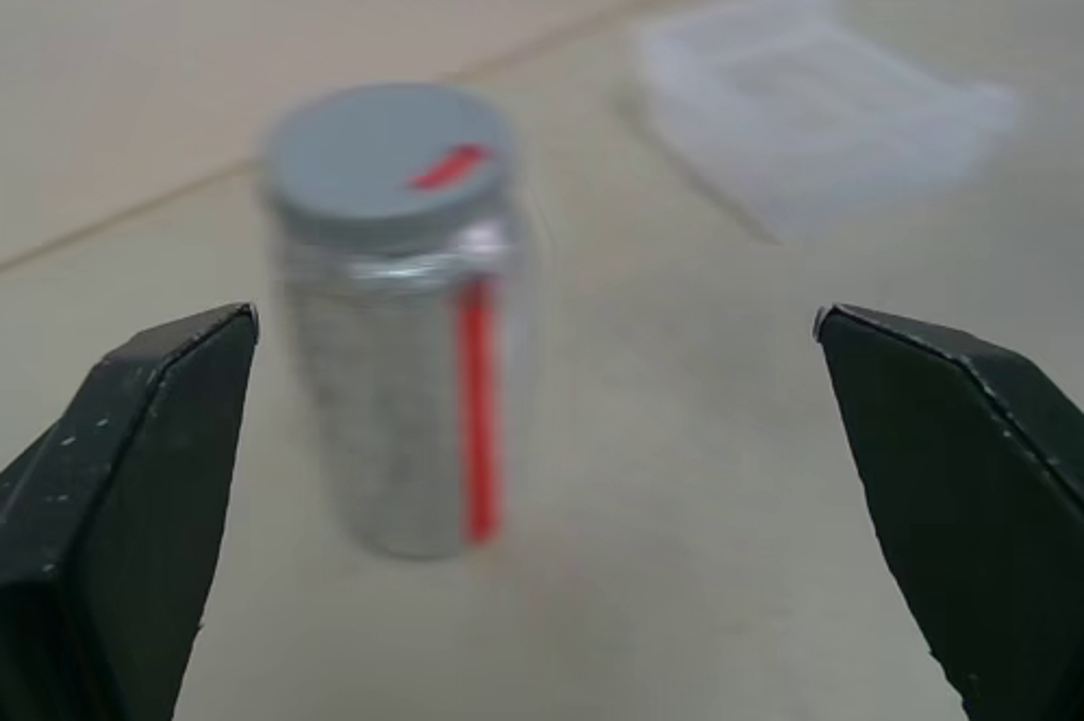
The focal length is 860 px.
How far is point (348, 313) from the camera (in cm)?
16.6
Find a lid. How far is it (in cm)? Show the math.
Location: (383, 166)
Edges: (266, 167), (513, 167)
Span in the image = 513 - 266 = 247 px
Actual span ≈ 4.8 cm
Distance = focal length · actual span / span in the image = 860 · 4.8 / 247 = 16.7 cm
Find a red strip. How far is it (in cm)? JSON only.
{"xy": [465, 155], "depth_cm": 16.5}
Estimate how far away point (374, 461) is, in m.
0.192
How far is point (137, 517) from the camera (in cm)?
6.8
